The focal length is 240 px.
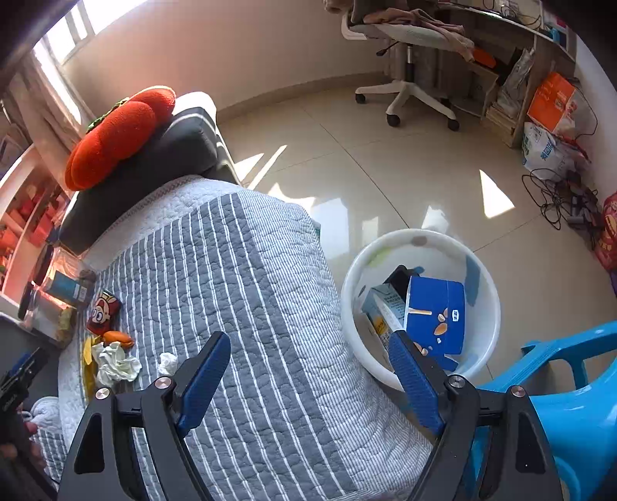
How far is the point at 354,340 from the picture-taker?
21.4cm

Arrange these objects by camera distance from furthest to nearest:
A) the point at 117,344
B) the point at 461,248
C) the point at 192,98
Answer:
the point at 192,98 > the point at 117,344 > the point at 461,248

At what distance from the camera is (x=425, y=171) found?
737 mm

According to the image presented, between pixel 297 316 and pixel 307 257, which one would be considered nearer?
pixel 297 316

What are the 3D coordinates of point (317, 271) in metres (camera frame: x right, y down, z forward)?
(0.011, 0.001, 0.329)

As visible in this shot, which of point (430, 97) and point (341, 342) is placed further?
point (430, 97)

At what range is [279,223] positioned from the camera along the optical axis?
13.91 inches

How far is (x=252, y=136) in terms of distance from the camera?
103.2 centimetres

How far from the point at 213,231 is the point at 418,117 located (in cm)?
114.9

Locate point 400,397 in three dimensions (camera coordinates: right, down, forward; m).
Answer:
(0.147, 0.207, 0.328)

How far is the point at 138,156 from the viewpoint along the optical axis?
398mm

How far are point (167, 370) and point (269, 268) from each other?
0.655 feet

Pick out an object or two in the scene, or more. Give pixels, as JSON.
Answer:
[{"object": "desk chair", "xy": [409, 69]}]

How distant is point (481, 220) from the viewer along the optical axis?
0.607m

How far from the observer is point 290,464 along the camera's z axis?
19.6cm

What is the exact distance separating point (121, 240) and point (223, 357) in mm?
507

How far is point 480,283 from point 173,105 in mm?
718

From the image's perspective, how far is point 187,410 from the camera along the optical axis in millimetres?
61
